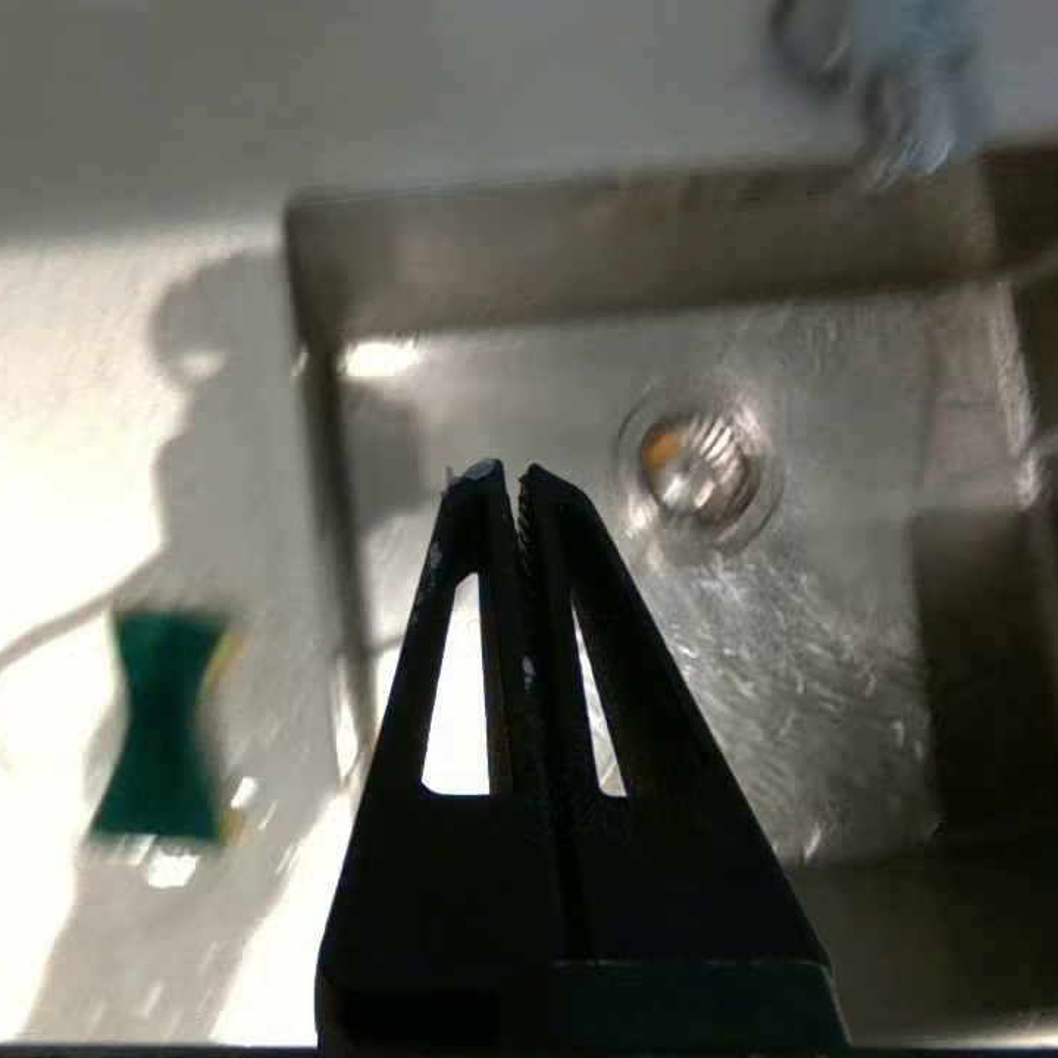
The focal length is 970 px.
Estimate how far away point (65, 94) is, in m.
0.435
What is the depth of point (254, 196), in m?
0.436
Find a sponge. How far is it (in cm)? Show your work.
Location: (159, 791)
Edges: (156, 837), (169, 609)
Size in the image = √((169 - 156)² + (837 - 609)²) = 228 px
Actual size ≈ 9.2 cm
Depth = focal length · actual size / size in the image = 970 · 9.2 / 228 = 39.1 cm
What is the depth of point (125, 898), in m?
0.380
